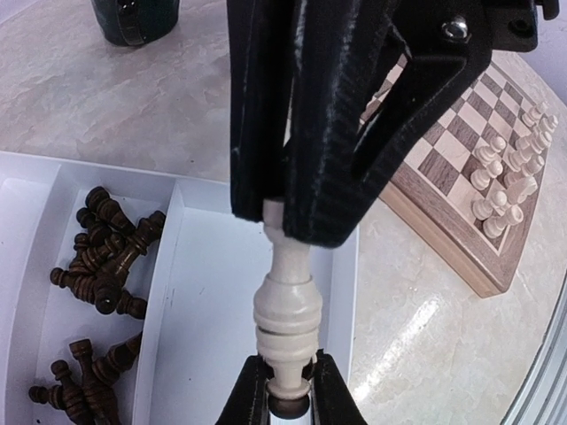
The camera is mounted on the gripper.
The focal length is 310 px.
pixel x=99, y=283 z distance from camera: 143 millimeters
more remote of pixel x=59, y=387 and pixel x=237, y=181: pixel x=59, y=387
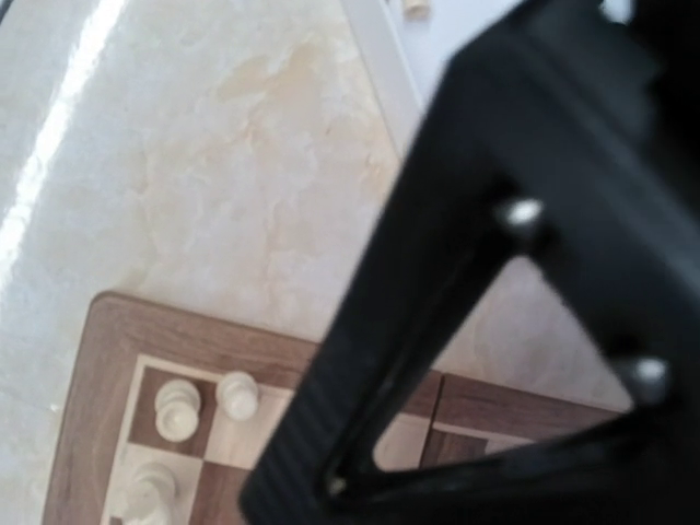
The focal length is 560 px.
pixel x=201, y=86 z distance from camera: 231 millimeters
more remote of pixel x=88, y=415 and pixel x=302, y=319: pixel x=302, y=319
